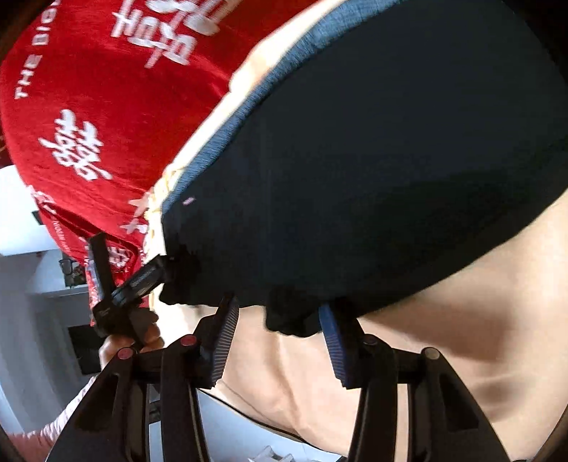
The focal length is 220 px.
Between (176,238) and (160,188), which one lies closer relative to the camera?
(176,238)

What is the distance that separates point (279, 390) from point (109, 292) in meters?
0.228

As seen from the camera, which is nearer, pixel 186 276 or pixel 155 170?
pixel 186 276

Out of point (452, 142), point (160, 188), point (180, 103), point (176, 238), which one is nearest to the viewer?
point (452, 142)

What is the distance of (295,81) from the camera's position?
145mm

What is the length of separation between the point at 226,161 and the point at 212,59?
0.140m

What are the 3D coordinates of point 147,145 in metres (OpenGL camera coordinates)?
(-0.239, 0.154, -0.314)

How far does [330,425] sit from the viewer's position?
146 mm

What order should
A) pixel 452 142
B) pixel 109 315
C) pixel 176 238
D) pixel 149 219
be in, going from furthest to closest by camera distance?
pixel 149 219 → pixel 176 238 → pixel 109 315 → pixel 452 142

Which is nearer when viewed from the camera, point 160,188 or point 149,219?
point 160,188

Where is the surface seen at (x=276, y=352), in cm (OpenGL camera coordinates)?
(-0.7, -12.7, -20.7)

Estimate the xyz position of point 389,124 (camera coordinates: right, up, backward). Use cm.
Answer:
(5.4, 5.5, -9.5)

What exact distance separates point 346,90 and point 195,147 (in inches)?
10.49

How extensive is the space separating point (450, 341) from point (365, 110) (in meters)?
0.135

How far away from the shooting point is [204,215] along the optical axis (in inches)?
10.05

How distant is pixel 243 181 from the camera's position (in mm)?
203

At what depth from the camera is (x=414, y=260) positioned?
93 millimetres

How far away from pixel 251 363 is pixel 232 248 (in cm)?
14.0

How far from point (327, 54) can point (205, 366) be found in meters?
0.195

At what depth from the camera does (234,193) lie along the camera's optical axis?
0.213m

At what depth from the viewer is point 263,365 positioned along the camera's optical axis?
215 mm

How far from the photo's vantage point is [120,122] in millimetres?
254

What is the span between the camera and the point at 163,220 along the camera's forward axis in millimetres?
360
